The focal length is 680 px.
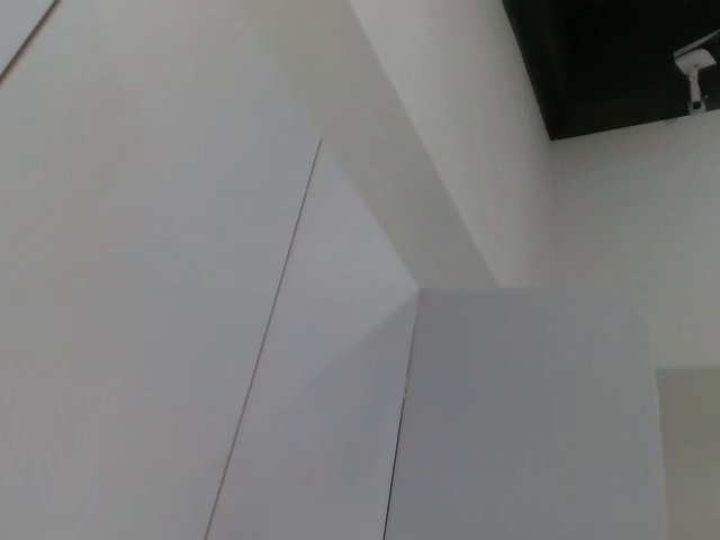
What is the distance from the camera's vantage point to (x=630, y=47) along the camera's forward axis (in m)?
2.586

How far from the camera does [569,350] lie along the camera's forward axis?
1111 mm

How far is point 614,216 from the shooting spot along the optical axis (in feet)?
7.882

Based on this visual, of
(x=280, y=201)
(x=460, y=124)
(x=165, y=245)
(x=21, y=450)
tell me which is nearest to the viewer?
(x=21, y=450)

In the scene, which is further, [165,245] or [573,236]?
[573,236]

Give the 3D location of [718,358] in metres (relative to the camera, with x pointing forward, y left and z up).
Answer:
(1.957, -1.033, -0.239)

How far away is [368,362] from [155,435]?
46.4 cm

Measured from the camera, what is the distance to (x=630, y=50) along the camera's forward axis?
2587mm

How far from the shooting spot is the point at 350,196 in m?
1.079

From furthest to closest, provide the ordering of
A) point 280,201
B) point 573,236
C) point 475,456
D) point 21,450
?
1. point 573,236
2. point 475,456
3. point 280,201
4. point 21,450

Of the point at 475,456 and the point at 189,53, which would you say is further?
the point at 475,456

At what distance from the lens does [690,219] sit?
226.6 centimetres

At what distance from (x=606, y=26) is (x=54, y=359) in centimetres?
257.6

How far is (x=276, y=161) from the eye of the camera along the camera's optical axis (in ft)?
2.917

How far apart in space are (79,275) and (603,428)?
30.41 inches

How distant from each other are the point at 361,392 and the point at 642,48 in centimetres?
212.6

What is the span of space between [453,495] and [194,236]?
57.5cm

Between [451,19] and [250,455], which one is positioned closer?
[250,455]

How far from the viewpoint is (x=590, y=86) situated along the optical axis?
8.775 feet

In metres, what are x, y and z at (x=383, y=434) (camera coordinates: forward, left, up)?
(1.070, -0.047, -0.251)

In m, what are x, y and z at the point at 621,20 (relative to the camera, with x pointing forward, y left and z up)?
(2.579, -1.001, 0.945)

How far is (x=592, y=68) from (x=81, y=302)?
2.508 metres

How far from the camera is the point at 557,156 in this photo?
269.1 centimetres
